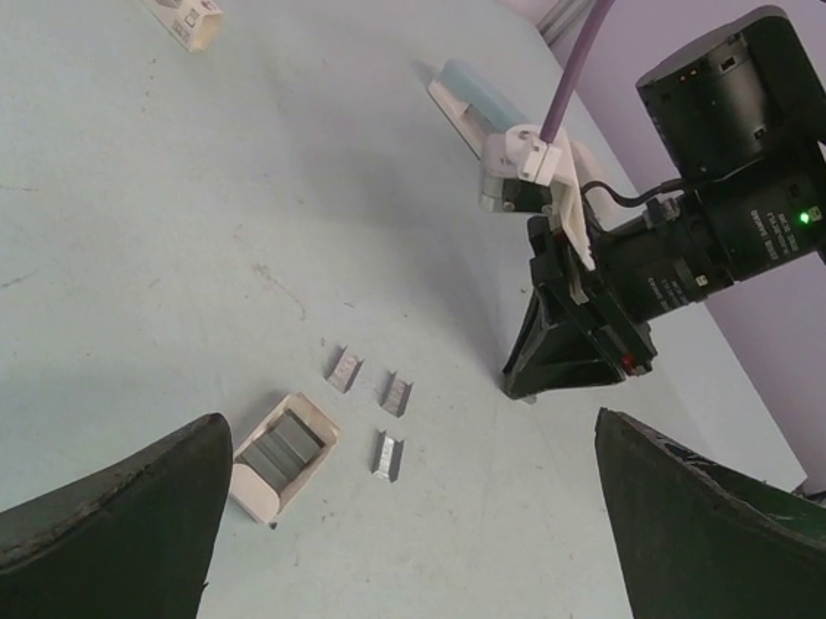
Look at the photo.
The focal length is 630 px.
(1) Tell me the sideways distance I'd have to cover to line up with the small white box at (x=194, y=32). Report lengths in cm. Positive means right.
Solution: -13.9
(2) Depth to the small white box at (x=194, y=32), please. Report lengths in cm.
Solution: 39.4
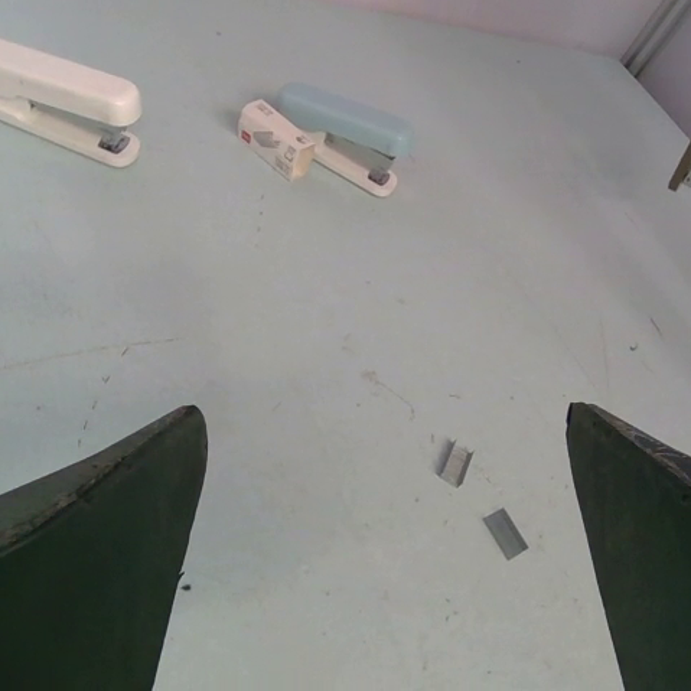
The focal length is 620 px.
(3) Tell me the sideways distance I'd have to cover to line up with the stapler at (x=68, y=103). Report lengths in cm. Use signs: + is right.
Solution: -18.6
(4) Depth to the stapler at (x=68, y=103), please. Report lengths in cm.
Solution: 35.7
